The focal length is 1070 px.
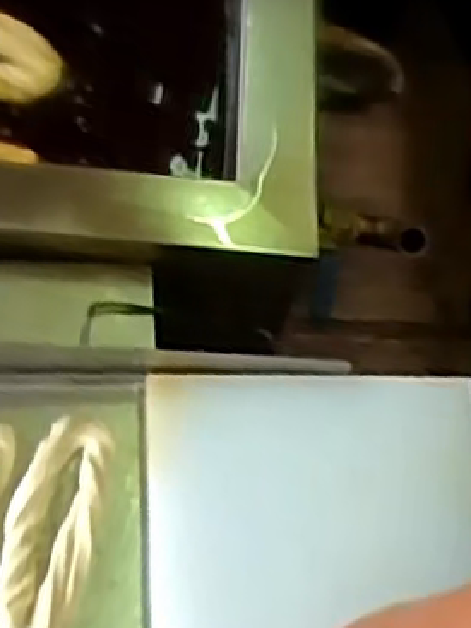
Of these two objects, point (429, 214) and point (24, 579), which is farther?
point (429, 214)

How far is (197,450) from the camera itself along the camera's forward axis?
0.635 m

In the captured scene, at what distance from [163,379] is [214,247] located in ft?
0.337

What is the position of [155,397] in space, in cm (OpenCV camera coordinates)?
(-4.7, 4.9, 62.6)

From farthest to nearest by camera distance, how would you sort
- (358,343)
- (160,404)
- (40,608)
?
(358,343)
(160,404)
(40,608)

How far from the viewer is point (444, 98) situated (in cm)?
167.4

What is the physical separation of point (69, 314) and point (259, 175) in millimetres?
160

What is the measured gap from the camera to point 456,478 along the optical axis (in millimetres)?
640

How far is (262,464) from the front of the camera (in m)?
0.641

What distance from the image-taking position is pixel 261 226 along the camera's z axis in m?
0.689

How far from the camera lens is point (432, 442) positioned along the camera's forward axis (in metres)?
0.638

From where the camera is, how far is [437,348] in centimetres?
169.1

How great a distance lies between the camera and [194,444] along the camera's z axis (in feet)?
2.078

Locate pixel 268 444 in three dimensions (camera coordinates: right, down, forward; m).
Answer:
(0.018, 0.076, 0.639)

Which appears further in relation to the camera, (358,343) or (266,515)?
(358,343)

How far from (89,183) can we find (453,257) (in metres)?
1.117

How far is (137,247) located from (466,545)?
26.4cm

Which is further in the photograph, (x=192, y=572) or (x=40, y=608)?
(x=192, y=572)

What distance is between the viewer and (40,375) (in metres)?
0.597

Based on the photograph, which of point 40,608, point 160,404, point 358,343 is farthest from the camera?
point 358,343

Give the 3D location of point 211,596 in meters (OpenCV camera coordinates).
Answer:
(-0.015, 0.163, 0.633)

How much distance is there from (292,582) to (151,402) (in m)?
0.132

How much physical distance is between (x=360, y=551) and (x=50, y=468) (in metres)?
0.192
